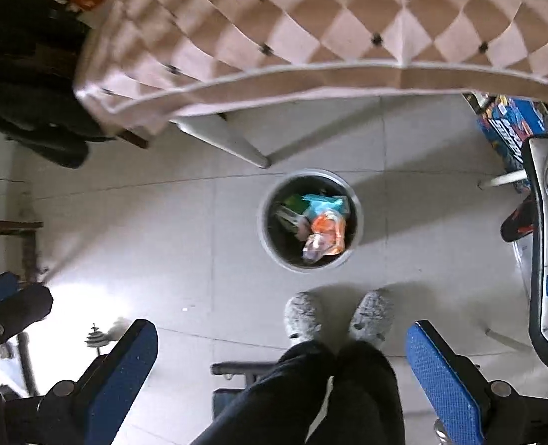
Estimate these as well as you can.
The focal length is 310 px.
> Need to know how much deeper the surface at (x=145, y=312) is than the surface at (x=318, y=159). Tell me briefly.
Something like 18.8 centimeters.
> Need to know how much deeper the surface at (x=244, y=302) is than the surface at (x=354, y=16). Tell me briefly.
Something like 80.6 centimeters.
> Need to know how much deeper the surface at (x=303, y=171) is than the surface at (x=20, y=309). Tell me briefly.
Something like 63.4 centimeters.
